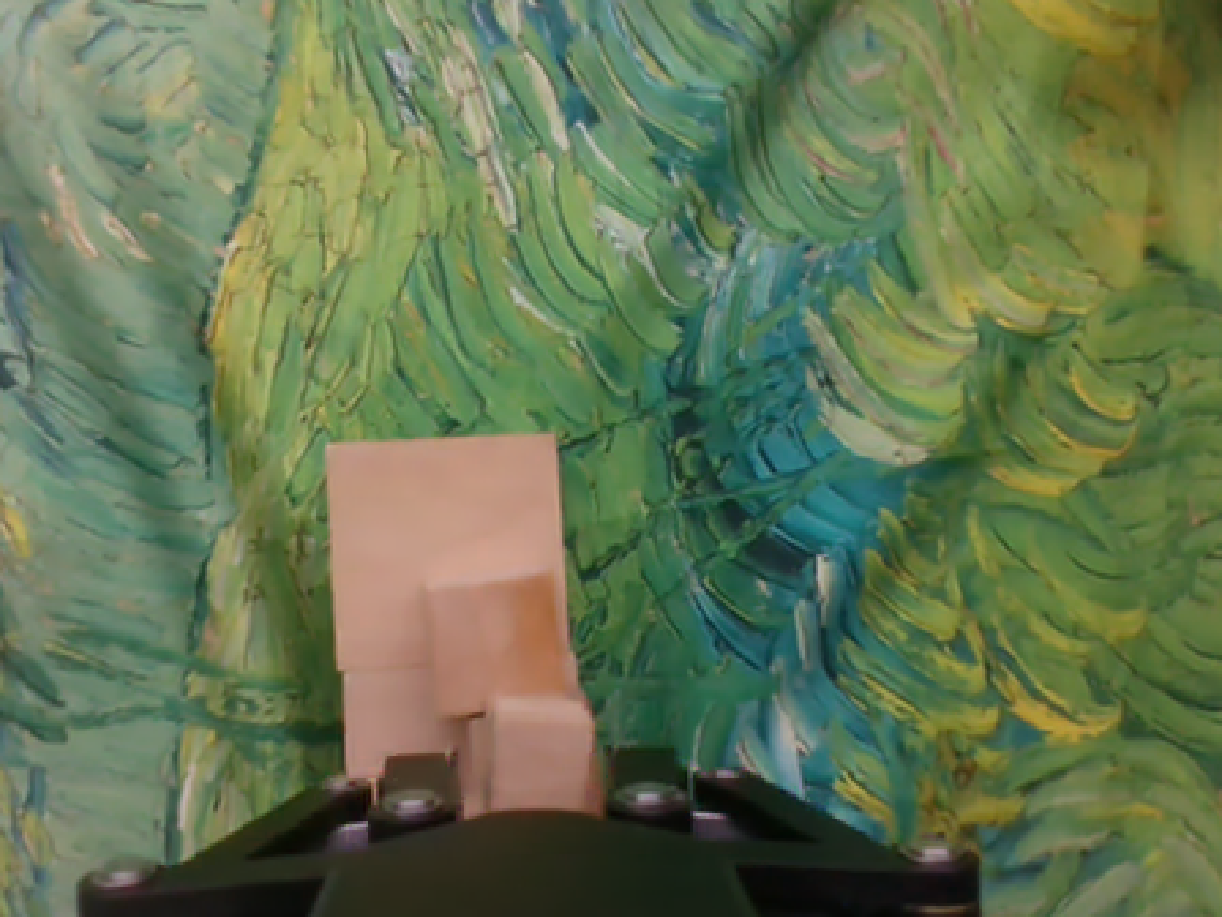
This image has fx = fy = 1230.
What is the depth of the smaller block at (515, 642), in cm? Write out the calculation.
Real size ≈ 3.2 cm
Endpoints: (433, 652), (565, 637)
Apparent size = √((565 − 433)² + (652 − 637)²) = 133 px
Distance = focal length × real size / apparent size = 1230 × 3.2 / 133 = 29.6 cm
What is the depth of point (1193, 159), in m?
0.41
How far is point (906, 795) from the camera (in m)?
0.39
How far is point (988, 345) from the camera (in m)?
0.40
